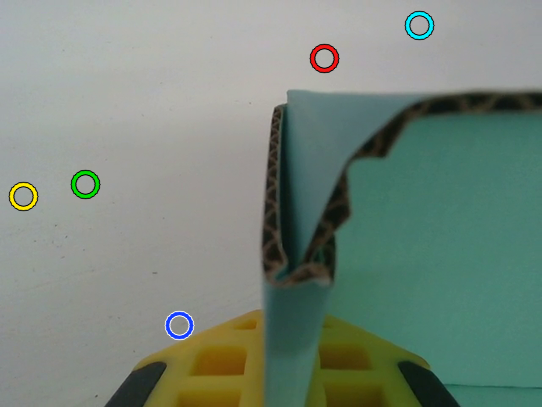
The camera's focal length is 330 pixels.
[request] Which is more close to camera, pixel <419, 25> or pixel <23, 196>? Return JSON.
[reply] {"value": "pixel <23, 196>"}
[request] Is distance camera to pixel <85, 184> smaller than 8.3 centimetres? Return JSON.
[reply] {"value": false}
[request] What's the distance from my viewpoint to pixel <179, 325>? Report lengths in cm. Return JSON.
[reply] {"value_cm": 17.7}
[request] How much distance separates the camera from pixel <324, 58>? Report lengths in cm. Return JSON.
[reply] {"value_cm": 30.9}
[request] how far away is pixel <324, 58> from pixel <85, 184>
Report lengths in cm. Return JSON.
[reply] {"value_cm": 23.2}
